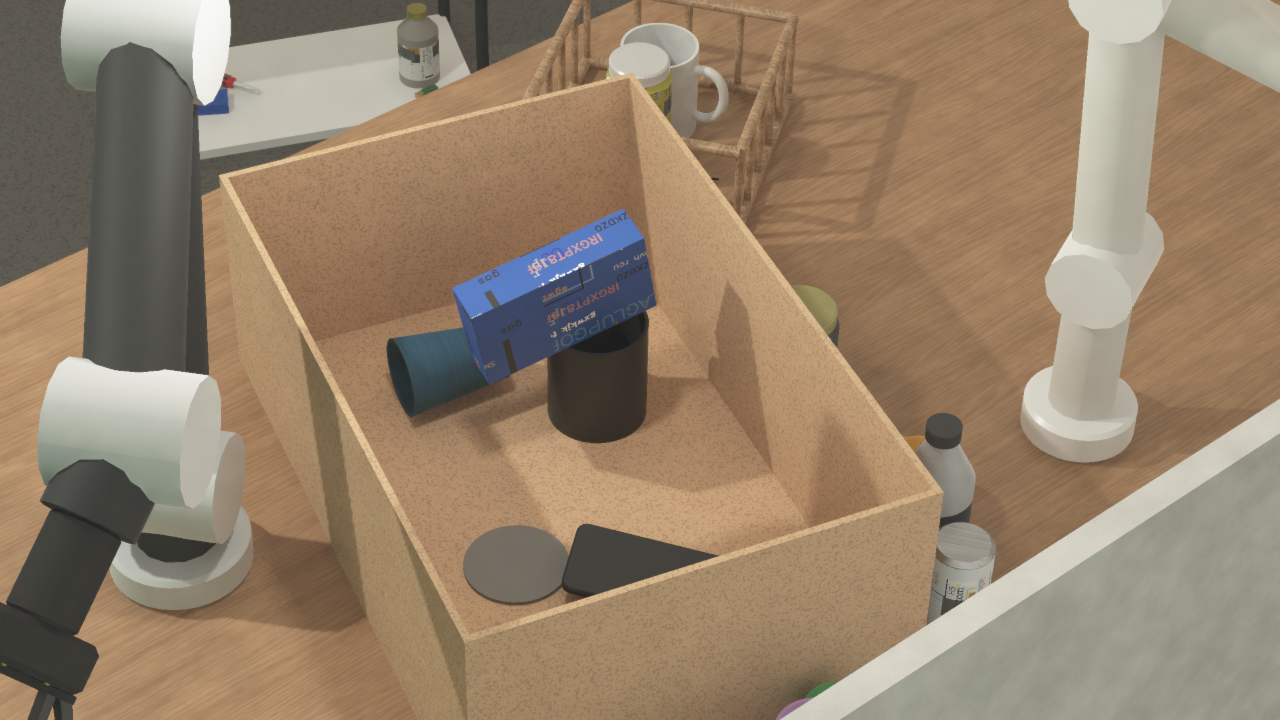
**Find the distance between the mug located at [601, 383] and the camera.**
about 238 centimeters

**What's the 3D distance the box located at [556, 296] to the coaster located at [515, 565]?**
about 24 centimeters

**I want the one farther from the camera, point [103, 397] or the coaster located at [515, 565].**
the coaster located at [515, 565]

